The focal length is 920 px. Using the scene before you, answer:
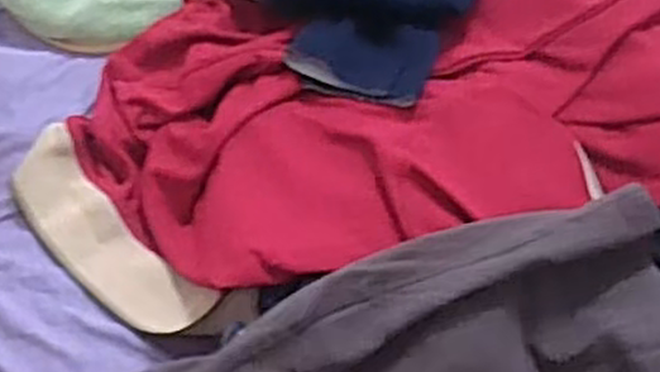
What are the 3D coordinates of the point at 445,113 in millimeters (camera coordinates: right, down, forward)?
(82, -52, 655)

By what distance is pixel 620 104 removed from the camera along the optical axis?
70.3 cm

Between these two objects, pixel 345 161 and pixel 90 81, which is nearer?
pixel 345 161

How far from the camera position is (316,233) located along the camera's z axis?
1.910 ft

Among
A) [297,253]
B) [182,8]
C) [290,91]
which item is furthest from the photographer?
[182,8]

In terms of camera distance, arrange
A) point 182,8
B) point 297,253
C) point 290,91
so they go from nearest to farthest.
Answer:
point 297,253 → point 290,91 → point 182,8

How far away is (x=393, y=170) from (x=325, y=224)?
5.9cm

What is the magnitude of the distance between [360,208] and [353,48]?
0.147 metres

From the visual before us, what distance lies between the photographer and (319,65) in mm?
665

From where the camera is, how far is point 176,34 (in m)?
0.724

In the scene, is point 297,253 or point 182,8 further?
point 182,8

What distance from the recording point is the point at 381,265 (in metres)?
0.543

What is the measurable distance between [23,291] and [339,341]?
0.234 m

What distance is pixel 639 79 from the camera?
710mm

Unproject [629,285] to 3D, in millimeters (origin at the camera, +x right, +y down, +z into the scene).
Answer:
(198, 66, 623)

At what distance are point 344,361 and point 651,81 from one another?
0.351 meters

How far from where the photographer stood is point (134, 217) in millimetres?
666

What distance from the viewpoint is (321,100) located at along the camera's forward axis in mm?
651

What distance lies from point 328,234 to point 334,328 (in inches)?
2.98

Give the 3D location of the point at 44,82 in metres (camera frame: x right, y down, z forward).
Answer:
(-0.227, -0.082, 0.721)

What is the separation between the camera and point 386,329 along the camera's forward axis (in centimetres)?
53.2

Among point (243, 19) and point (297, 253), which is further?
point (243, 19)

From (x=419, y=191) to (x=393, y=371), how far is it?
0.122 m
